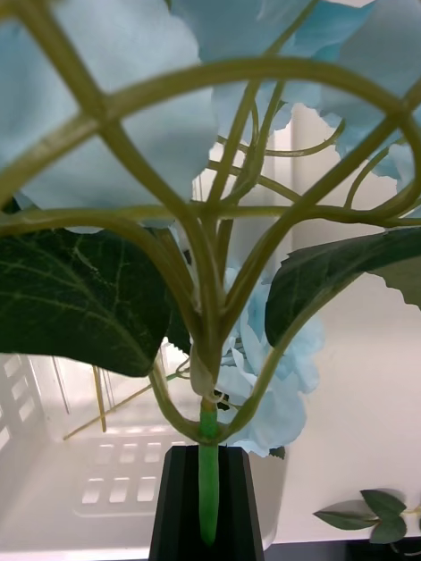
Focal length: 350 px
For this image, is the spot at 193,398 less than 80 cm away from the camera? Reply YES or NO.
YES
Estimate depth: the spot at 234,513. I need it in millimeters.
83 mm
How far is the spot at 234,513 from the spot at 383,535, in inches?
19.0 in
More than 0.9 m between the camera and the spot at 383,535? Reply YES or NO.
NO
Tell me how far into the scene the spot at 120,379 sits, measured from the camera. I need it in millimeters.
362 mm
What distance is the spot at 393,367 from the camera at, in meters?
0.356 m
